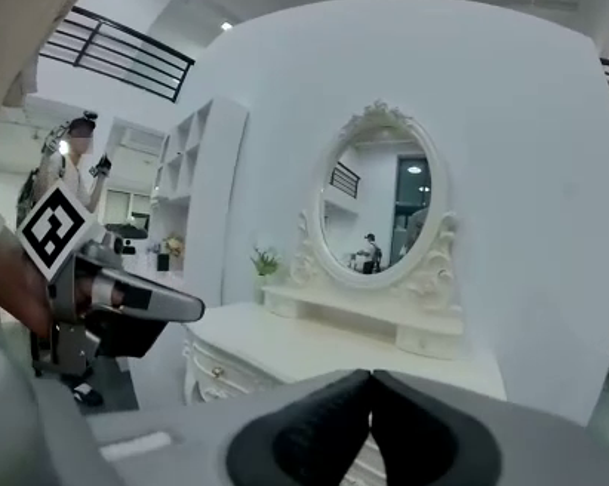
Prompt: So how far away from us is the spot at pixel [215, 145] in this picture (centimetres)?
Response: 136.1 cm

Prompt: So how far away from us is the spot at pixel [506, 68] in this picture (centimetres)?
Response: 49.2 cm

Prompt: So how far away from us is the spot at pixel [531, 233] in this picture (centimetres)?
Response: 44.0 cm

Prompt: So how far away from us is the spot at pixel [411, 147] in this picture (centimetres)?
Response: 72.9 cm

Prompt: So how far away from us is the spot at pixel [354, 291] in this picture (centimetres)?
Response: 78.7 cm

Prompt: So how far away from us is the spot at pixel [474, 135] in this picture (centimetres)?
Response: 57.0 cm

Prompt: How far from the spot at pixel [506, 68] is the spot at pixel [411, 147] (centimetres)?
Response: 50.0 cm

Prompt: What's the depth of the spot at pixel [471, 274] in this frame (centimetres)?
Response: 55.1 cm

